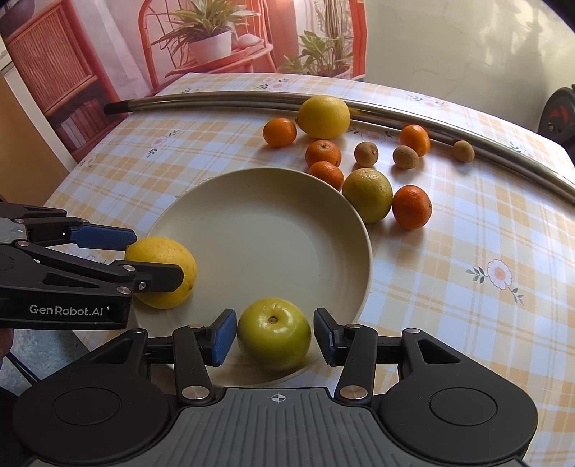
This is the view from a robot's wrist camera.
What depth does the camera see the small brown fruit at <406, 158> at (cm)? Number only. 24.9
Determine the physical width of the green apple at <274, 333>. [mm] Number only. 37
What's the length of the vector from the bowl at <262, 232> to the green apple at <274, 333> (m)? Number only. 0.137
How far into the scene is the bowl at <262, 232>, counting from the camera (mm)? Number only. 244
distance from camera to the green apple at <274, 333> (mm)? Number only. 119
